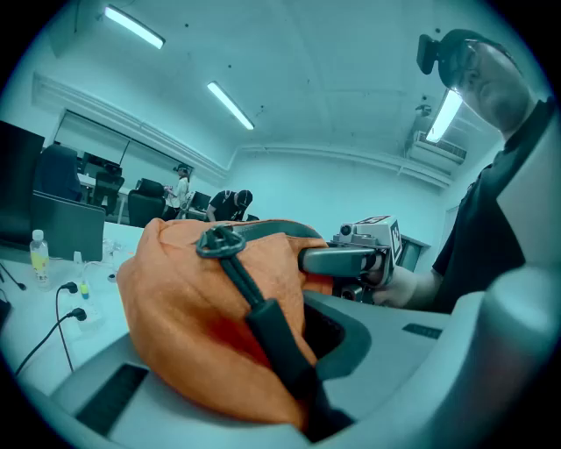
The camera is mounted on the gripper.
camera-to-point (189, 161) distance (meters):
2.89
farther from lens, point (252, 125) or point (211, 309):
point (252, 125)
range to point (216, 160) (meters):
3.11
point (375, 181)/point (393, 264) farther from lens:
point (375, 181)
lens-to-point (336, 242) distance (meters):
0.22
